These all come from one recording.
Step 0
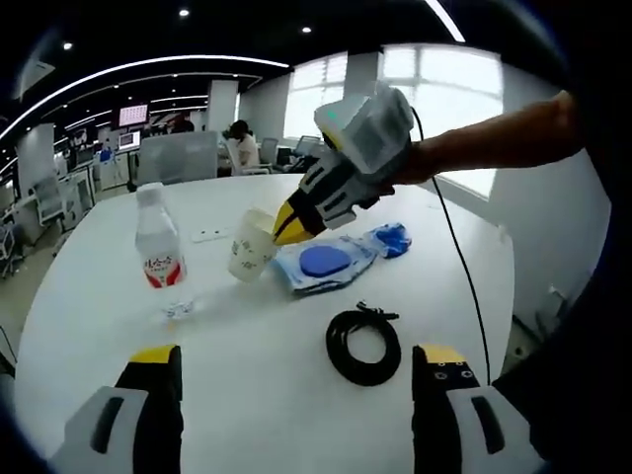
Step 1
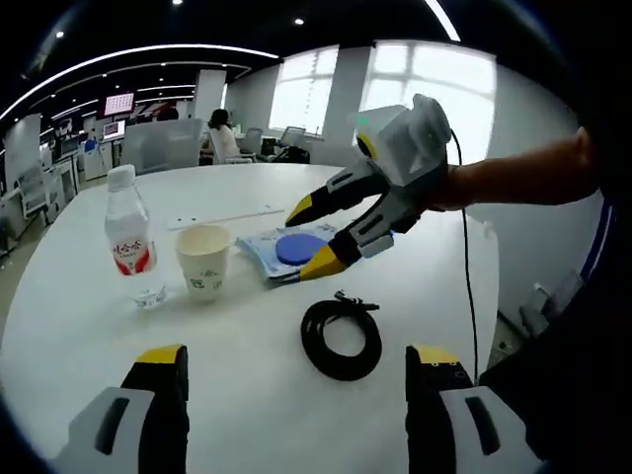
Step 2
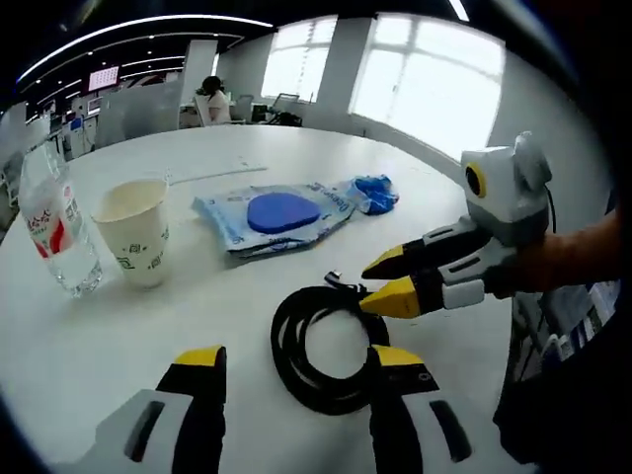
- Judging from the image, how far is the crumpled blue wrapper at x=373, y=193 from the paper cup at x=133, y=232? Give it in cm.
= 40.6
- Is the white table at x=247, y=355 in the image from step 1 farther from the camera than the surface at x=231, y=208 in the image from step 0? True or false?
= false
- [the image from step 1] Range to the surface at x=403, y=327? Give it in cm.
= 26.7
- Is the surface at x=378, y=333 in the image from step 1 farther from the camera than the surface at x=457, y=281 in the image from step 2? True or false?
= true
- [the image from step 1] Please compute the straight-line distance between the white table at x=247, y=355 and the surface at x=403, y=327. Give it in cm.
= 21.4
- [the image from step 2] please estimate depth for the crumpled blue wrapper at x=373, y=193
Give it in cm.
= 40.6
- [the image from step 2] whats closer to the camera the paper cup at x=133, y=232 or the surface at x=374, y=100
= paper cup at x=133, y=232
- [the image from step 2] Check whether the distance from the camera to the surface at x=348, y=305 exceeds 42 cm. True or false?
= false
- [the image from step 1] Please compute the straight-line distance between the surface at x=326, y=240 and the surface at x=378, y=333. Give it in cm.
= 21.7
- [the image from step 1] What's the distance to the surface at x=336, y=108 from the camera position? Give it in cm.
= 272.9
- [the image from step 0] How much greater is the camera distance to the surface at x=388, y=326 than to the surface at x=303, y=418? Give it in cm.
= 10.6
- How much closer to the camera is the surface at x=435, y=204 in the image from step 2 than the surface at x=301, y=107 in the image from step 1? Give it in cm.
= 283.4
